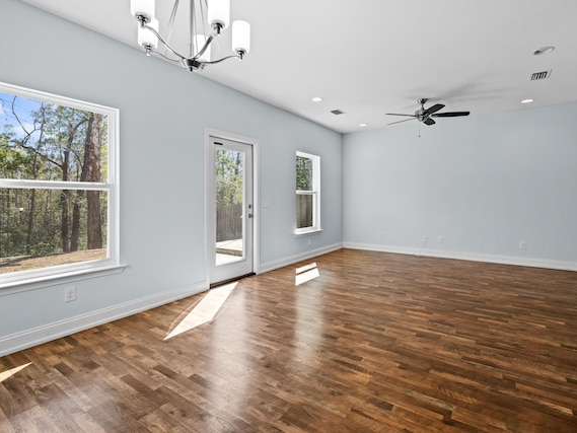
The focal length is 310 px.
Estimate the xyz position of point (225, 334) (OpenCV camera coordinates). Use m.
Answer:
(-0.57, 1.06, 2.84)

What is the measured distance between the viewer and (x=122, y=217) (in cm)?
324

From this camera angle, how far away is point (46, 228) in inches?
111

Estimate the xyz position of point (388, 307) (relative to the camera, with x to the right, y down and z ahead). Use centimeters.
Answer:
(113, 102, 351)

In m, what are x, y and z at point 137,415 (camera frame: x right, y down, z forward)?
(-0.85, 1.12, 1.77)

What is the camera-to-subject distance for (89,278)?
9.80 ft

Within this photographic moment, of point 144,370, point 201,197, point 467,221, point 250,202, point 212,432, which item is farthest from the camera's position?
point 467,221

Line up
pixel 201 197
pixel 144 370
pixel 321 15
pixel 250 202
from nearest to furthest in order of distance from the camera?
1. pixel 144 370
2. pixel 321 15
3. pixel 201 197
4. pixel 250 202

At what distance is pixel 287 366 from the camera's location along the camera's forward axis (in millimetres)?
2268

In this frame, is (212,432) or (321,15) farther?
(321,15)

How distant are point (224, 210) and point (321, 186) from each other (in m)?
2.99

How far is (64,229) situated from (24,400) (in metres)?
1.50

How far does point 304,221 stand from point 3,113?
4.92 metres

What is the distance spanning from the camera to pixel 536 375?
2125 mm

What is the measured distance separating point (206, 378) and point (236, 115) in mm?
3590

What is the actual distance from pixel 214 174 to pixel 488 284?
4159 millimetres

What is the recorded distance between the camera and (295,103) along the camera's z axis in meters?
5.27

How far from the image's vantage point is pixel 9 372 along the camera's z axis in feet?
7.31

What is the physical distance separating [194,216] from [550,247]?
6.01 metres

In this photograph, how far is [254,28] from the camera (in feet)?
9.68

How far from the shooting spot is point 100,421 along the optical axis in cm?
172

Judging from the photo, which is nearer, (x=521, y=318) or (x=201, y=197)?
(x=521, y=318)
